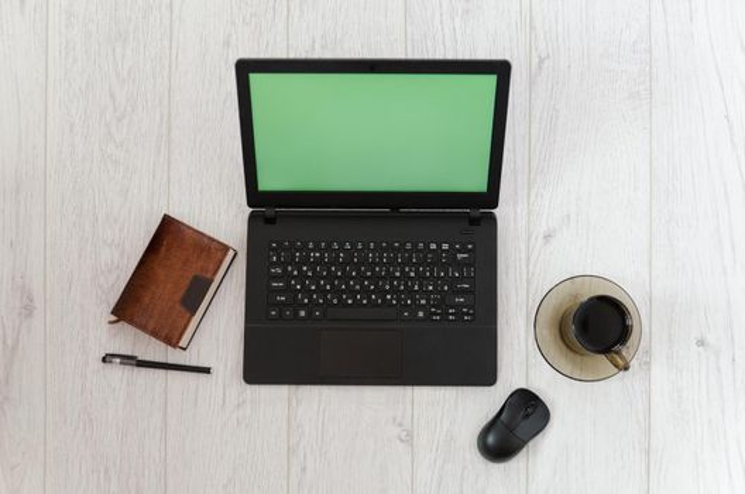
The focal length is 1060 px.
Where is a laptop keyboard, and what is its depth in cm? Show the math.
Pixel: (371, 280)
Opposite edges: (268, 280), (474, 281)
Size in the image = sqrt((474 - 268)^2 + (281 - 280)^2) = 206 px
Physical size ≈ 26.8 cm
Depth = focal length * physical size / size in the image = 1060 * 26.8 / 206 = 137.9 cm
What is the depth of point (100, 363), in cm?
140.3
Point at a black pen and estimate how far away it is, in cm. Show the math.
Pixel: (151, 363)
Opposite edges: (102, 357), (210, 371)
Size in the image = sqrt((210 - 102)^2 + (371 - 357)^2) = 109 px
Physical size ≈ 14.4 cm
Depth = focal length * physical size / size in the image = 1060 * 14.4 / 109 = 140.0 cm
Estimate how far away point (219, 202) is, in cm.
141.9
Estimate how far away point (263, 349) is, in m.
1.381
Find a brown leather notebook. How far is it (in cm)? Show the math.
Pixel: (174, 282)
Opposite edges: (146, 332), (202, 233)
Size in the image = sqrt((202 - 146)^2 + (332 - 233)^2) = 114 px
Physical size ≈ 14.9 cm
Depth = focal length * physical size / size in the image = 1060 * 14.9 / 114 = 138.5 cm
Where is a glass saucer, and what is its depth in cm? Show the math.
Pixel: (553, 330)
Opposite edges: (573, 378), (586, 275)
Size in the image = sqrt((586 - 573)^2 + (378 - 275)^2) = 104 px
Physical size ≈ 13.6 cm
Depth = focal length * physical size / size in the image = 1060 * 13.6 / 104 = 138.6 cm
